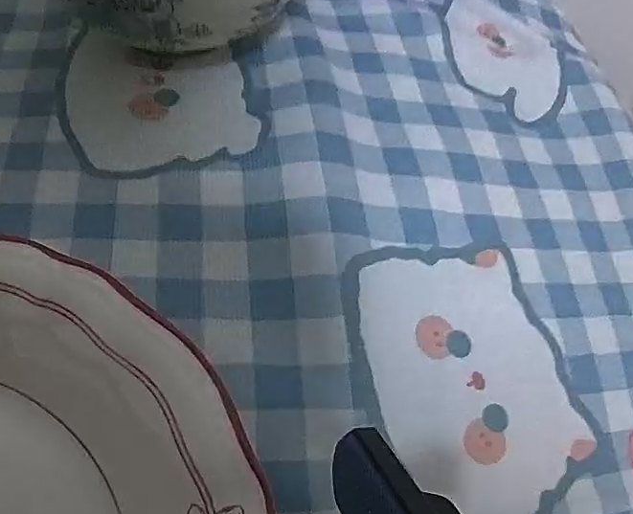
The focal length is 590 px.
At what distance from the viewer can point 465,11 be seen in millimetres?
292

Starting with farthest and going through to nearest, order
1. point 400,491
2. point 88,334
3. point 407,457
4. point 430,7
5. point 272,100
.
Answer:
point 430,7 > point 272,100 > point 407,457 > point 88,334 > point 400,491

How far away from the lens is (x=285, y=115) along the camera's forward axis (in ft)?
0.738

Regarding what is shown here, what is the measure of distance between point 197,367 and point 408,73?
182 millimetres

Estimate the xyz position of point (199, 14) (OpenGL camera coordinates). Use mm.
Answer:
(-36, 82, -186)

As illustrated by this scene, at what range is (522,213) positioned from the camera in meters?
0.231

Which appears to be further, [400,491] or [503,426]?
[503,426]

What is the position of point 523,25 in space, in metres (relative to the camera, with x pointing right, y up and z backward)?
(0.120, 0.122, -0.291)

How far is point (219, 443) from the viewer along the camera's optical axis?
12.6 centimetres

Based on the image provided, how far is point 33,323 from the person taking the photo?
0.447ft

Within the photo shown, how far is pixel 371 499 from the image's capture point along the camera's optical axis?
0.100 meters

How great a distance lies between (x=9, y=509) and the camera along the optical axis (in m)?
0.126

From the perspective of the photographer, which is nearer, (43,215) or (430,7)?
(43,215)

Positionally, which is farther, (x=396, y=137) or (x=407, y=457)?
(x=396, y=137)

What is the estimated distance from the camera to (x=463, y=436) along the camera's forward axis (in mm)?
173

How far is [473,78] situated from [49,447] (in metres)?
0.240

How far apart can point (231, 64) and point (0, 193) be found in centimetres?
11.0

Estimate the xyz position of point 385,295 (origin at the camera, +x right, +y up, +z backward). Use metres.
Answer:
(0.023, -0.012, -0.193)

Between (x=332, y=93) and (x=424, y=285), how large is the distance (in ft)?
0.292

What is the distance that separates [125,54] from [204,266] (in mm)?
112

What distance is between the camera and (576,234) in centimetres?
23.2

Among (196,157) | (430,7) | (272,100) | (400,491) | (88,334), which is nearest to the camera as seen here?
(400,491)

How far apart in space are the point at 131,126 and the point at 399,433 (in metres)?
0.144
